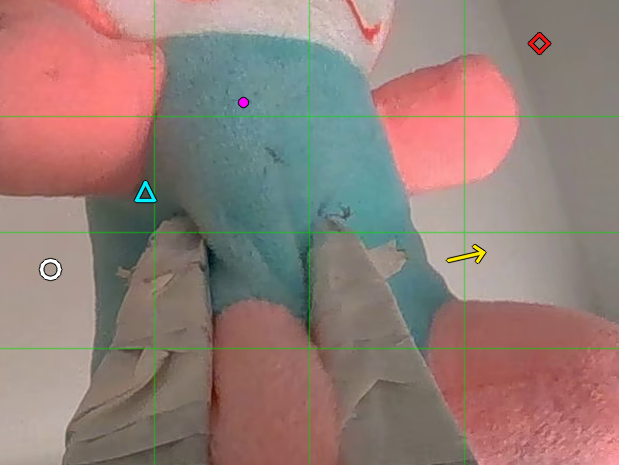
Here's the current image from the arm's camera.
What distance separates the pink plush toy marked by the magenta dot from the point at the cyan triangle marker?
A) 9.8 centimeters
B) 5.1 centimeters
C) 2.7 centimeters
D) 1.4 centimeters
C)
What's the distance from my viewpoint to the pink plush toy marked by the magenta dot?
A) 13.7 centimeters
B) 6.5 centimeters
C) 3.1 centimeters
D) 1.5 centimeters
A)
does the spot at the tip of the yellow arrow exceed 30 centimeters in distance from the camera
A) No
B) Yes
B)
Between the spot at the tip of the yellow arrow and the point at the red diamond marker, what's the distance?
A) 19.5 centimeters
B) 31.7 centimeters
A)
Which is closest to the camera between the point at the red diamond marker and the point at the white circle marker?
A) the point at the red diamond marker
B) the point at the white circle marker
B)
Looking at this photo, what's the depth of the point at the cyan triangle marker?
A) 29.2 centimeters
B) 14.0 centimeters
B)
